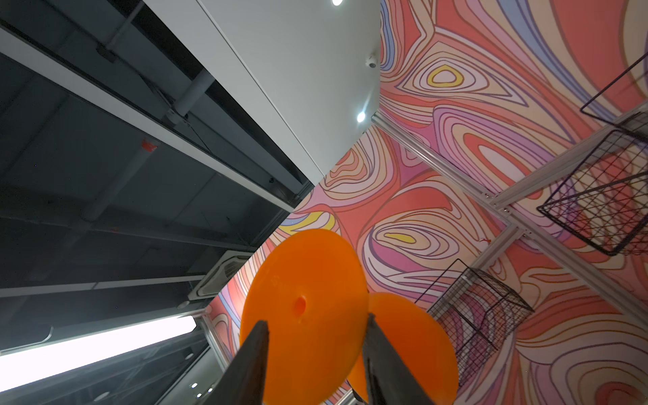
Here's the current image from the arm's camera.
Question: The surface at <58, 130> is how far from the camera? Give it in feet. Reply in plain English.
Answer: Measured from the camera, the surface at <58, 130> is 5.3 ft away.

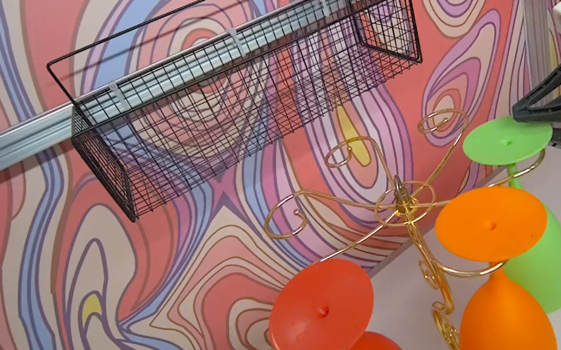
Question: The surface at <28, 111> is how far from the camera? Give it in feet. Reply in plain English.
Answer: Measured from the camera, the surface at <28, 111> is 1.8 ft away.

